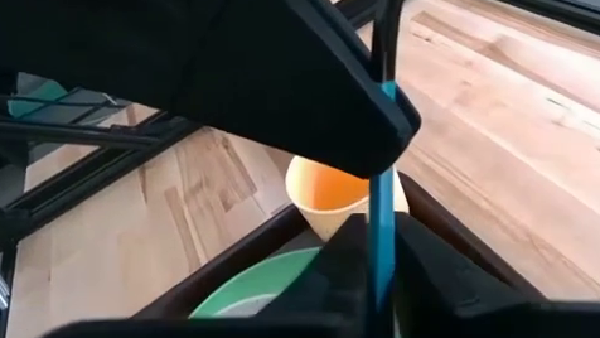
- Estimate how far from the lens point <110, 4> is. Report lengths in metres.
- 0.061 metres
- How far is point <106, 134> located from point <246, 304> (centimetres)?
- 37.7 centimetres
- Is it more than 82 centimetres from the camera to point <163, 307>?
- no
